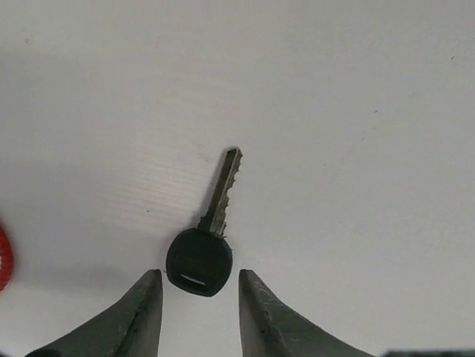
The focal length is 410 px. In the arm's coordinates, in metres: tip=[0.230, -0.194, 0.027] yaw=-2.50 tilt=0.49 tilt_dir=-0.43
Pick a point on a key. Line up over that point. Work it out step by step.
Key: at (199, 253)
Going straight down, the gripper lands at: (208, 258)
Offset right in the picture ≈ -0.004 m
Offset up in the picture ≈ 0.002 m
Picture right, in the arm's axes = (cos(yaw), sin(yaw)) = (cos(-2.50), sin(-2.50)) = (-0.801, -0.598)
Picture up, in the arm's axes = (-sin(yaw), cos(yaw)) = (0.598, -0.801)
Move = offset right * picture right + offset up * picture up = -0.004 * (-0.801, -0.598) + 0.002 * (0.598, -0.801) = (0.004, 0.001) m
Target = tip + move = (0.230, -0.194) + (0.004, 0.001) = (0.234, -0.193) m
Length of the move = sqrt(0.004^2 + 0.001^2) = 0.004 m
Lined up to begin with (within 0.02 m)? 0.004 < 0.02, so yes
